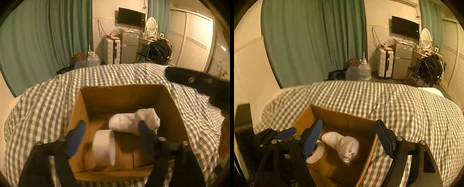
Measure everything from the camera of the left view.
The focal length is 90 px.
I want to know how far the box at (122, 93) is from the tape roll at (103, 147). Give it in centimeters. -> Measured in 3D, the distance from the box at (122, 93) to the tape roll at (103, 147) is 13.1 cm.
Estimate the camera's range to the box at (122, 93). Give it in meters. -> From where the picture was taken, the box at (122, 93) is about 0.215 m away.
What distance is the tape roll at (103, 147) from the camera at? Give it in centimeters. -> The tape roll at (103, 147) is at a depth of 13.3 cm.
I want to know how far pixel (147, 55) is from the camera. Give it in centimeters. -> In this image, the depth of pixel (147, 55) is roughly 114.5 cm.
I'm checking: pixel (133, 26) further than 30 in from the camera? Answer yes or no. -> yes
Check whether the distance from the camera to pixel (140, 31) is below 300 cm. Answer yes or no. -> yes
